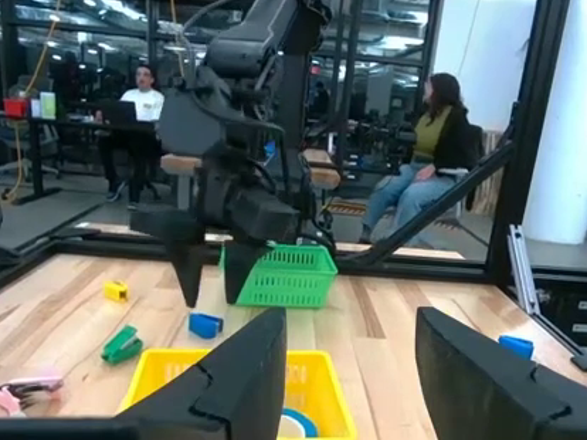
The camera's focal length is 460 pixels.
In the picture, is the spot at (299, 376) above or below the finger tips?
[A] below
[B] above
[A]
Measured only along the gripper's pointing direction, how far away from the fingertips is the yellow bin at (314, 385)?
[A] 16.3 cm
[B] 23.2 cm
[B]
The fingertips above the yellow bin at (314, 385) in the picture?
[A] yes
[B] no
[A]
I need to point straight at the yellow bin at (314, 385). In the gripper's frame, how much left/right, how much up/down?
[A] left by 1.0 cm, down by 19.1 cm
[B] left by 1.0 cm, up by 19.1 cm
[A]
